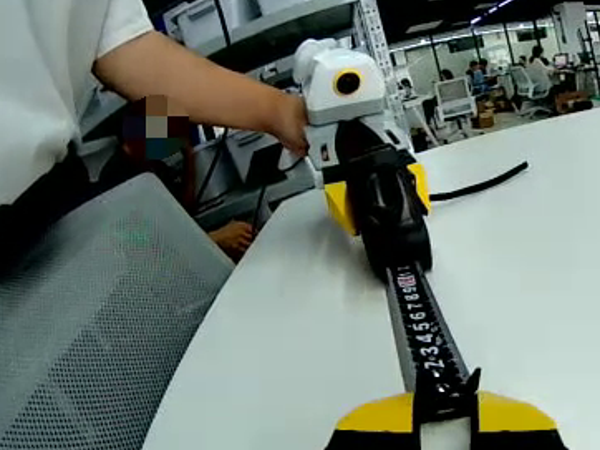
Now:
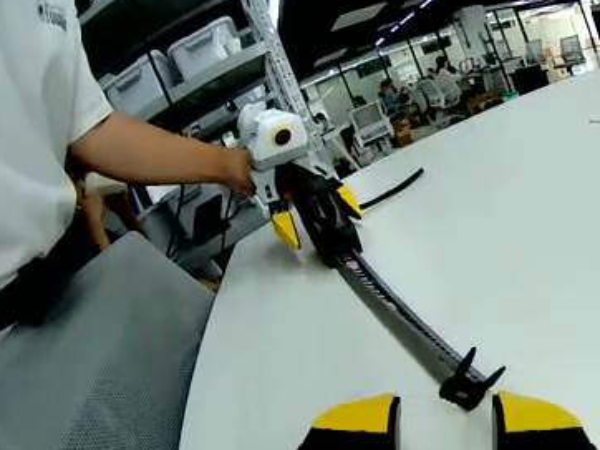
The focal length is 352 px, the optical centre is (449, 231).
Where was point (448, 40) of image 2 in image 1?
[544, 32]
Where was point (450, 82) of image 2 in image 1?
[542, 73]
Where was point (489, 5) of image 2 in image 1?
[590, 5]
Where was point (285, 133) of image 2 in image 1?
[352, 79]
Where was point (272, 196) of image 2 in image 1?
[329, 160]
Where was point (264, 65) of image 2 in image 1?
[353, 16]
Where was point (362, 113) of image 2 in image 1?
[447, 87]
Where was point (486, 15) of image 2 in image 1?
[586, 14]
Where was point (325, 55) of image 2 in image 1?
[419, 24]
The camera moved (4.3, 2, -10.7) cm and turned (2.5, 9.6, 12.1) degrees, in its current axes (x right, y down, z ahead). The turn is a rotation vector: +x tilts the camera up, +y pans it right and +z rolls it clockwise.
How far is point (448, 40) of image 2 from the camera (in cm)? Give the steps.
Same point in image 1: (544, 32)
Lens distortion: too large to triangulate
Depth: about 509.4 cm
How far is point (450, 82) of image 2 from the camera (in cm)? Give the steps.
Same point in image 1: (542, 73)
Lens distortion: too large to triangulate
Depth: about 459.1 cm
